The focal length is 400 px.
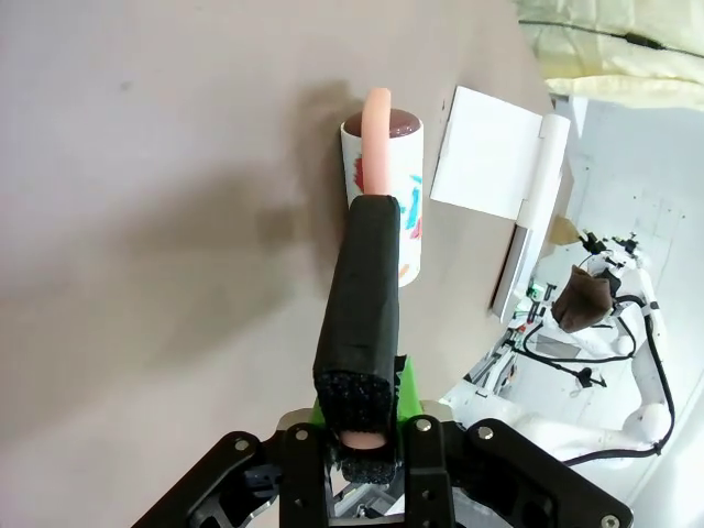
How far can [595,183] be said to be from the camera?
11.527 feet

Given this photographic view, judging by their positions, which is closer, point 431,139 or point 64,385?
point 64,385

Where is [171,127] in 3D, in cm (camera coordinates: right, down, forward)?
(-7.0, -5.9, 12.9)

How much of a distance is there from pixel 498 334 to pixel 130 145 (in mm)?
1035

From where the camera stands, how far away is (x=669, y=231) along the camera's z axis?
309.2 cm

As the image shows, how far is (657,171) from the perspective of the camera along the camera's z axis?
3.12 meters

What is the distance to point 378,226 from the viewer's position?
143 mm

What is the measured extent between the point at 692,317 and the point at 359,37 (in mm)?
4356

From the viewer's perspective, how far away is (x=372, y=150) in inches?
6.93

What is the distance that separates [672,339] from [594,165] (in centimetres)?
196.3

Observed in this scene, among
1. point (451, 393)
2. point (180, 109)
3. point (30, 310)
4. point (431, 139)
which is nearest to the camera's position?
point (30, 310)

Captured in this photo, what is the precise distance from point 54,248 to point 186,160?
6.1 cm

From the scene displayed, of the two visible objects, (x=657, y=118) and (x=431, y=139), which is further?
(x=657, y=118)

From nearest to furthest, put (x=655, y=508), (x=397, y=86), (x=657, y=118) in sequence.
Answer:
1. (x=397, y=86)
2. (x=655, y=508)
3. (x=657, y=118)

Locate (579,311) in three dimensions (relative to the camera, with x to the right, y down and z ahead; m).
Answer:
(0.503, 0.063, 0.817)

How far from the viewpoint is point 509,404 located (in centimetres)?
102.4

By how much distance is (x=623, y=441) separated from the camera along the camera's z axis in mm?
827

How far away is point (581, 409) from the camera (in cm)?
351.0

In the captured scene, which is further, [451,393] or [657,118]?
[657,118]

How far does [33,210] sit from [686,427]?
4.66 metres

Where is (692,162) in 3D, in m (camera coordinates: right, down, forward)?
(3.392, -1.247, 2.890)

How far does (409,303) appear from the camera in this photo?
38.7 centimetres

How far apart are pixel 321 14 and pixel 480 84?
0.24 metres
